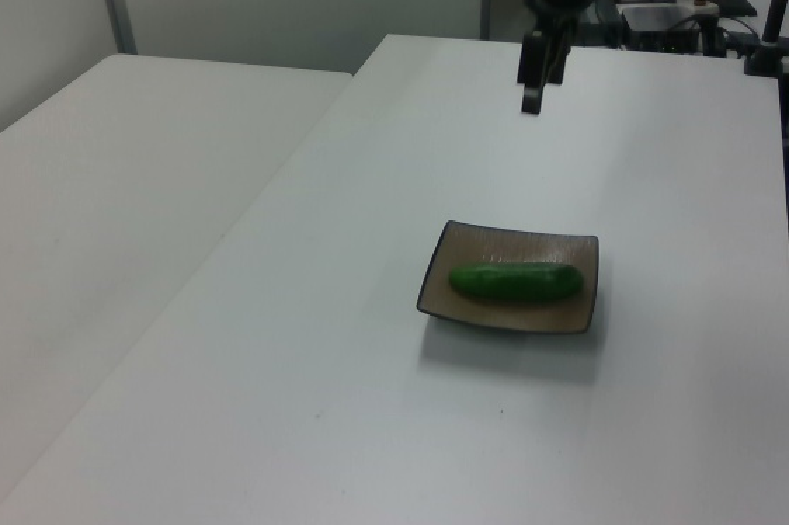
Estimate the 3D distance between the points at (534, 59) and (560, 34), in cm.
5.5
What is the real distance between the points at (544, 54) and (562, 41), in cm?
4.7
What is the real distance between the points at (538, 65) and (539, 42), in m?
0.025
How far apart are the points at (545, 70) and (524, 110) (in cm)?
5.3
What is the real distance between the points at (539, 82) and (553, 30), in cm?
6.0
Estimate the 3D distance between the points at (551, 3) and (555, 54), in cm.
5.9
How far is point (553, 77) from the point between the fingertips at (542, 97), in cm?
4.5
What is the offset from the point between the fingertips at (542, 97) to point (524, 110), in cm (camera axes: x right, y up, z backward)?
-3.1, -2.3, 3.9
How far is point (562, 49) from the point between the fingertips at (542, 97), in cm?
6.4
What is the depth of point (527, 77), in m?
0.965
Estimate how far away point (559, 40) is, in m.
0.973
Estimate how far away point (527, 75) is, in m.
0.974
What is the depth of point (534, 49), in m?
0.945
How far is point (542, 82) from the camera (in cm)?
97.5
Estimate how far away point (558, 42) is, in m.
0.973
